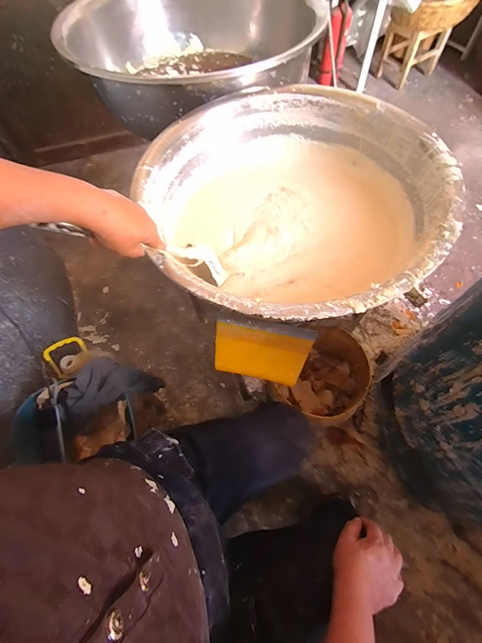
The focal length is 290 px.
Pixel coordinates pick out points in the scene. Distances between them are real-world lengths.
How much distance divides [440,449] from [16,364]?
1025mm

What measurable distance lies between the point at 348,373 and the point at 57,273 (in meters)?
1.15

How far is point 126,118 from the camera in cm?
73.1

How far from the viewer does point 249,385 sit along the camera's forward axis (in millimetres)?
527

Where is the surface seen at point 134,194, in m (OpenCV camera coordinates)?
(-0.194, -0.232, 0.526)

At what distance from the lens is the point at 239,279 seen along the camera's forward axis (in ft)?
1.74

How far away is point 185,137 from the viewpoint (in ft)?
1.98

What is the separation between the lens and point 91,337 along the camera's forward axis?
1161 millimetres

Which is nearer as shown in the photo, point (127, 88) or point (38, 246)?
point (127, 88)

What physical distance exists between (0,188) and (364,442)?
1.06 metres

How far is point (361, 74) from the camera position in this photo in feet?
5.99

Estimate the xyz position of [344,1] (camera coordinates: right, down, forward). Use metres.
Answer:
(0.576, -1.772, 1.596)

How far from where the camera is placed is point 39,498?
0.703 feet

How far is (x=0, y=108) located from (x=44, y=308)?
1.27 m

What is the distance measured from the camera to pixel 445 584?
811 millimetres

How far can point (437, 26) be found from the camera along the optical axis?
157.0cm

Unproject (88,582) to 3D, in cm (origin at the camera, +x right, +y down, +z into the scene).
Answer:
(-10.4, 17.7, 19.6)

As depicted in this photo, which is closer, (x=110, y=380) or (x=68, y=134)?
(x=110, y=380)

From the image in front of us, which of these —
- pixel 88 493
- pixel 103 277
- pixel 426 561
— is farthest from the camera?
pixel 103 277

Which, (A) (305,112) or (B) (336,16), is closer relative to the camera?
(A) (305,112)

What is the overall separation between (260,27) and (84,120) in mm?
1168

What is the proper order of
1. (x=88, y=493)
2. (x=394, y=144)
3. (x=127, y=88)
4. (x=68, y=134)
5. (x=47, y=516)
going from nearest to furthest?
(x=47, y=516), (x=88, y=493), (x=394, y=144), (x=127, y=88), (x=68, y=134)

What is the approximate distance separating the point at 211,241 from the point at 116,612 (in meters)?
0.58
